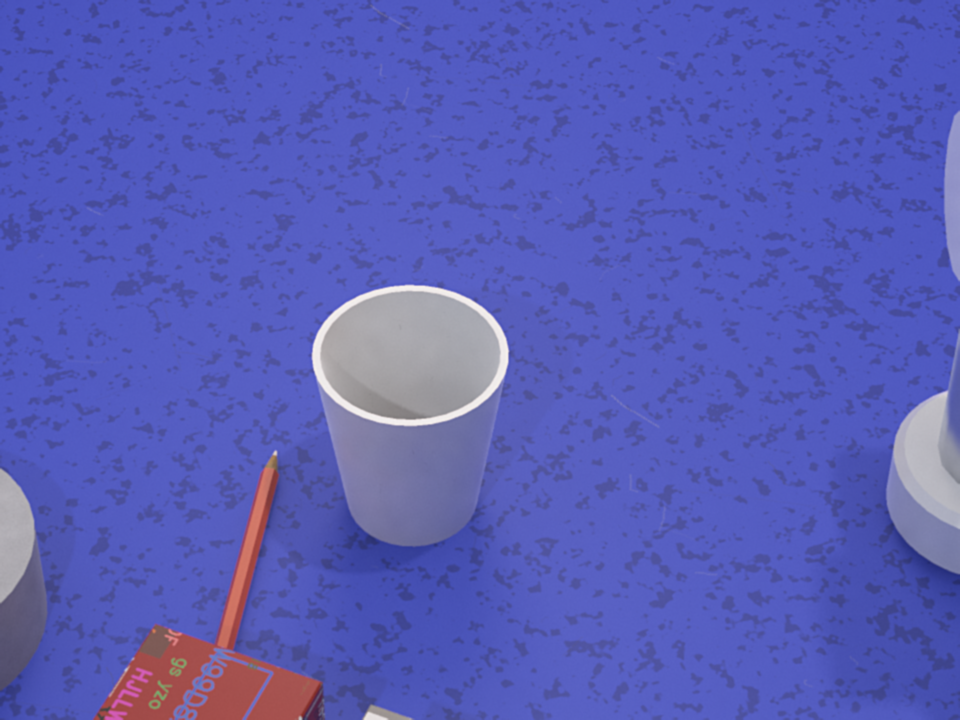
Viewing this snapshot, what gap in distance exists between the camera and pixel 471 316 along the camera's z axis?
3.669ft

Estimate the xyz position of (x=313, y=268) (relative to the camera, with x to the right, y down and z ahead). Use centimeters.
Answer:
(-7.7, -4.2, 125.7)

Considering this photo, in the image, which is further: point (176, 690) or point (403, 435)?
point (403, 435)

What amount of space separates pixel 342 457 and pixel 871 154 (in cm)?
34.9

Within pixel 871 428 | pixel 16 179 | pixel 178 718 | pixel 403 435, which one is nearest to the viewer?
pixel 178 718

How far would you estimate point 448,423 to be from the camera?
1.074m

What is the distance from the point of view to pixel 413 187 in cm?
129.7

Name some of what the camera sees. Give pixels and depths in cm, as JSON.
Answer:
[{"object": "cup", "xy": [411, 379], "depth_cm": 115.1}]

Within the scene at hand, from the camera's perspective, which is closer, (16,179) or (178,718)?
(178,718)

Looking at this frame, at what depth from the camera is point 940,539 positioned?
3.672ft

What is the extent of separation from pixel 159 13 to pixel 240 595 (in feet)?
1.294

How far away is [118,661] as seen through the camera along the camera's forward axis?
3.597ft

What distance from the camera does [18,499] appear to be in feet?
3.585

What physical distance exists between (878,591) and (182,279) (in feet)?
1.160

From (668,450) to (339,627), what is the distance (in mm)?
171

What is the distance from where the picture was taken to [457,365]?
1138 millimetres

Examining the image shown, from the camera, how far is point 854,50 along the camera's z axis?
1371 mm

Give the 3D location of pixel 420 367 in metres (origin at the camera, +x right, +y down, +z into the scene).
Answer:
(-0.025, 0.003, 1.147)
